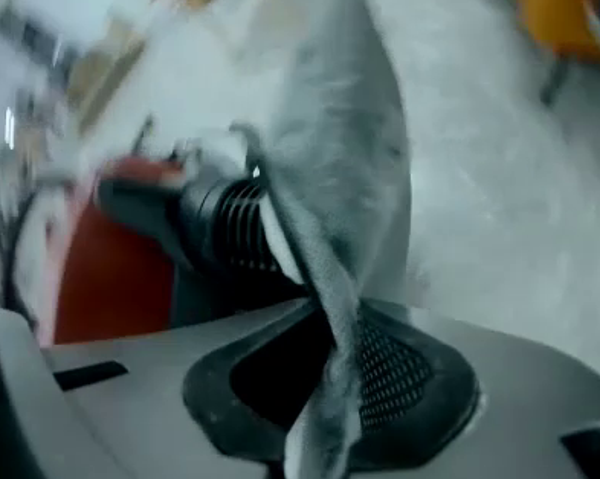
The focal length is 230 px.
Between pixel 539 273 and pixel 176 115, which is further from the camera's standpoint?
pixel 176 115

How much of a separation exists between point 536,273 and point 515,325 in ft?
0.330

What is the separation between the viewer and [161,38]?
2.439m

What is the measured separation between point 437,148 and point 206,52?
5.253ft

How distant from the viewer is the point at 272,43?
813mm

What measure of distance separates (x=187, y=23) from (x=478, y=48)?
317.2 cm

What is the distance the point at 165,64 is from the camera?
5.391 ft

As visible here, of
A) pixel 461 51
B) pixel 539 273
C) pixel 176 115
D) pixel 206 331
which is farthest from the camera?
pixel 176 115

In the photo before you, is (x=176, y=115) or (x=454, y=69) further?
(x=176, y=115)

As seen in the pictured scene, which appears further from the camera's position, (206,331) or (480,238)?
(480,238)

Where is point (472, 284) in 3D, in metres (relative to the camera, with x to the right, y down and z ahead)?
(0.303, 0.095, 0.354)

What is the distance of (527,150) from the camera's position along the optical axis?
1.014ft

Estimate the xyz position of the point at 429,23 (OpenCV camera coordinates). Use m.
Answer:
(0.388, -0.651, 0.439)

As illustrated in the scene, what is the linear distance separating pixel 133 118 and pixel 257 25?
1.344 meters

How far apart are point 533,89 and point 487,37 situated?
8.73 inches

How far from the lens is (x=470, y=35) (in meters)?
0.370

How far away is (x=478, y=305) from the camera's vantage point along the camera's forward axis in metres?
0.344

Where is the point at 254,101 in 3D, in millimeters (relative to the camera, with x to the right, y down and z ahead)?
(-186, -503, 759)

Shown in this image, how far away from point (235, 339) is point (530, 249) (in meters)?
0.487

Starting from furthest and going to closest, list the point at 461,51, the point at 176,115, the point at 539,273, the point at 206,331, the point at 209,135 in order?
the point at 176,115 → the point at 209,135 → the point at 461,51 → the point at 539,273 → the point at 206,331

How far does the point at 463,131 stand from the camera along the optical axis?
0.384 m

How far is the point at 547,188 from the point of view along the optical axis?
288 mm

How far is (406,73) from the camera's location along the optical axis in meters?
0.466
